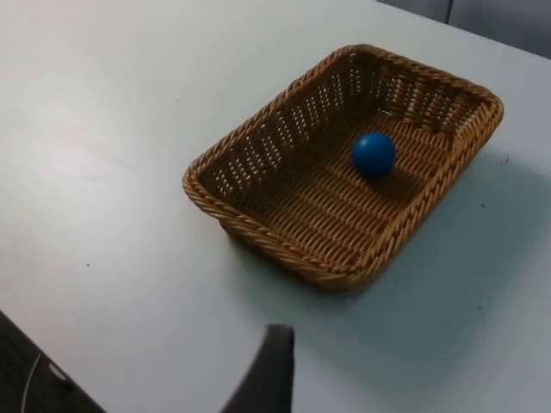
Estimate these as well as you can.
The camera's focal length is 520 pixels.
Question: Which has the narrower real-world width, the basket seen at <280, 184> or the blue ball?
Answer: the blue ball

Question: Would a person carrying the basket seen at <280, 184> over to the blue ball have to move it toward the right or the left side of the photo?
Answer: right

